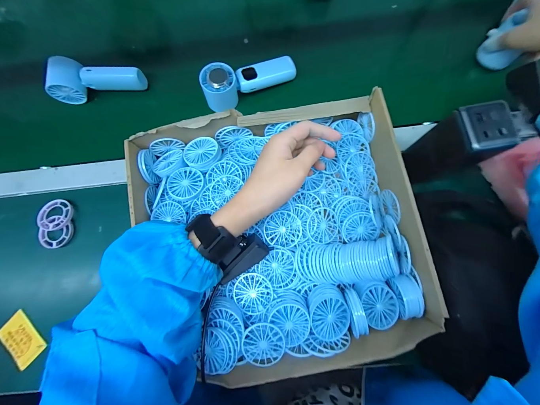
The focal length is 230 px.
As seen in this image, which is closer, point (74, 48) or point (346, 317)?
point (346, 317)

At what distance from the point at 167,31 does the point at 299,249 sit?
1102mm

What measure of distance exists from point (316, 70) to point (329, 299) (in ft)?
2.629

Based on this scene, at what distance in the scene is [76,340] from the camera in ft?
0.673

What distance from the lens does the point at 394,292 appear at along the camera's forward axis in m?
0.301

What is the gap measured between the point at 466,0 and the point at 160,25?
111.7 cm

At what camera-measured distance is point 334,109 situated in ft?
1.092

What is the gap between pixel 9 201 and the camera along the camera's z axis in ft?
1.168

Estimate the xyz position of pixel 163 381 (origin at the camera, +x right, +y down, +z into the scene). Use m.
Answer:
(-0.102, 0.171, 0.223)

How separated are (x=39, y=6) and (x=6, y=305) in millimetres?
730

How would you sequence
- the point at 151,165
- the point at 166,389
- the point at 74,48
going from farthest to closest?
the point at 74,48 > the point at 151,165 > the point at 166,389

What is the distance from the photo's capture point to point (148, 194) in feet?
1.095

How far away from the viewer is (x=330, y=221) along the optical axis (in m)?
0.335

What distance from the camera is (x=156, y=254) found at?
0.701 ft

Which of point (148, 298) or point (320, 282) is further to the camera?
point (320, 282)

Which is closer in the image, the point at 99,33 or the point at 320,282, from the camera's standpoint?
the point at 320,282

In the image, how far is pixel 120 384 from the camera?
0.196 metres

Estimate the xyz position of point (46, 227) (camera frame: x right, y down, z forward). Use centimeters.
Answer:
(-34.6, 3.8, 36.1)

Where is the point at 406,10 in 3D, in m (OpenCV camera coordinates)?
(0.382, -0.535, 0.653)

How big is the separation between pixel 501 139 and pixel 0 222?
0.679 metres

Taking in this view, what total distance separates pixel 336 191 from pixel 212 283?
214 millimetres

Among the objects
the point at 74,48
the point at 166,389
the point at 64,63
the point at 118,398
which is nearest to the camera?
the point at 118,398

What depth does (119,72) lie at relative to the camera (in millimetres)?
389
